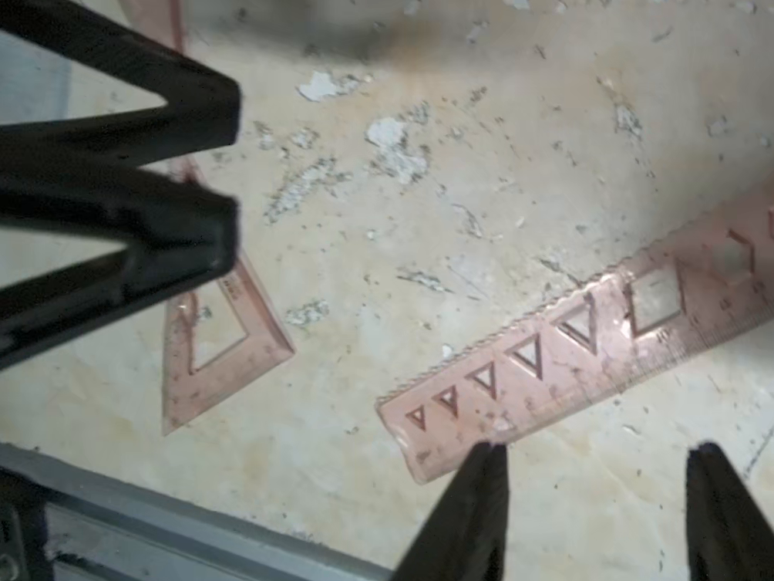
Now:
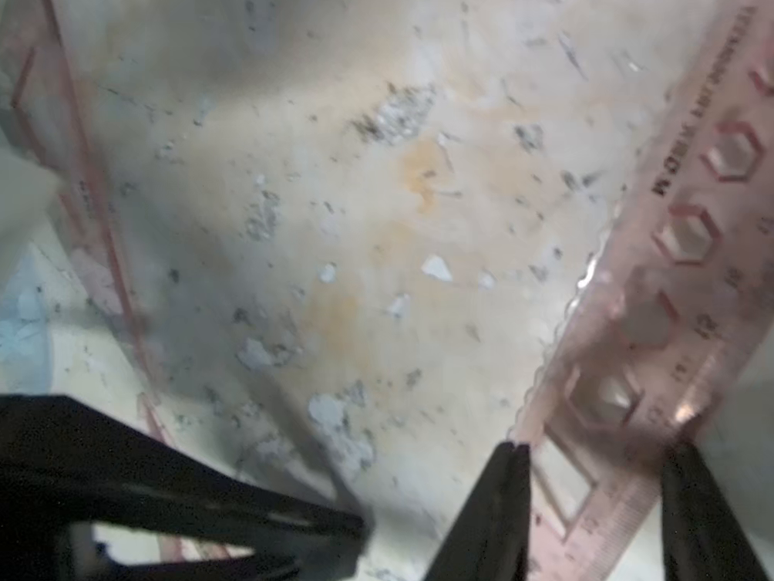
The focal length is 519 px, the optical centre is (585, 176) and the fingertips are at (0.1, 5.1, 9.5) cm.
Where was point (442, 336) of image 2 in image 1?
[512, 58]
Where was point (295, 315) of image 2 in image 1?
[370, 46]
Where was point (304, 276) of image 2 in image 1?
[386, 11]
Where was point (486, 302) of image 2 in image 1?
[557, 26]
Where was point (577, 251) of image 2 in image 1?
out of view
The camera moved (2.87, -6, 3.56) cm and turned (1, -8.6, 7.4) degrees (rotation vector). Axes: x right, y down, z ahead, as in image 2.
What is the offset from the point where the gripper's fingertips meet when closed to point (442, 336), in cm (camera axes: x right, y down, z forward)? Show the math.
In image 1: (512, 58)
Lens distortion: small, but non-square pixels can throw off triangulation
Depth ≈ 11.3 cm
Right of the camera ≈ -3.1 cm
Down from the camera ≈ 3.3 cm
From the fingertips = (right, down, depth) - fingertips = (-3.1, 3.3, 11.3) - (0.1, 5.1, 9.5) = (-3.2, -1.8, 1.8) cm
Between the fingers? no
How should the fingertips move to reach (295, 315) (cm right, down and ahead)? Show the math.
In image 1: (370, 46)
Lens distortion: small, but non-square pixels can throw off triangulation
Depth ≈ 13.2 cm
Right of the camera ≈ -7.4 cm
Down from the camera ≈ 3.3 cm
From the fingertips = (right, down, depth) - fingertips = (-7.4, 3.3, 13.2) - (0.1, 5.1, 9.5) = (-7.5, -1.8, 3.7) cm
Between the fingers? no
